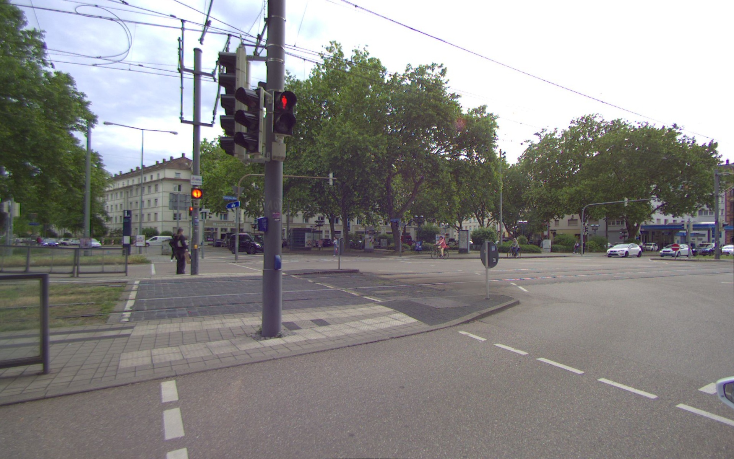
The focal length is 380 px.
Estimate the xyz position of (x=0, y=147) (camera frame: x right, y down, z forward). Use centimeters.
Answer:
(-2575, -572, 2625)

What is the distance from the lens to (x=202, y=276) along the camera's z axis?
1332 cm

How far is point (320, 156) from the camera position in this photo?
110 ft

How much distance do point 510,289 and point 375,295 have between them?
158 inches

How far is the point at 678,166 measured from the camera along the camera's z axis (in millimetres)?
54201

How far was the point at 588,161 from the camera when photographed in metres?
59.4

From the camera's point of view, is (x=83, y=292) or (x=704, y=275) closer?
(x=83, y=292)

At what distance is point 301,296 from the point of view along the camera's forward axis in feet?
29.3

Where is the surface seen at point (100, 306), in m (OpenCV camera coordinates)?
(-5.45, 1.43, 7.60)

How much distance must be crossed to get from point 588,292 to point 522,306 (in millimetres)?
3290

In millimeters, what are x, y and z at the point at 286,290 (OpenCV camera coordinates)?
(-2170, 1469, 9832)

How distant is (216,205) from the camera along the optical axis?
184 ft

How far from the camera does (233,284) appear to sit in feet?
37.4

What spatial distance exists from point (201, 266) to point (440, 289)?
13.7 meters

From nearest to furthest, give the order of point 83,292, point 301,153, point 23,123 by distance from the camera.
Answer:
point 83,292 < point 23,123 < point 301,153

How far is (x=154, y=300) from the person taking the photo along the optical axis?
8.31 meters

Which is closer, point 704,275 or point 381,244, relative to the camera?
point 704,275

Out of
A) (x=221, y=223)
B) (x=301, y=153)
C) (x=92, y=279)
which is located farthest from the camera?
(x=221, y=223)

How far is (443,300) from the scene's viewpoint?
792 cm

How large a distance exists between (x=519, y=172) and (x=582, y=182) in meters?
12.8

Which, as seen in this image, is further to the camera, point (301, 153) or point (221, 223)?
point (221, 223)

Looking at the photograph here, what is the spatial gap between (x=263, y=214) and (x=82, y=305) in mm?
5355

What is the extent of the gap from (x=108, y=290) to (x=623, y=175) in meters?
65.1
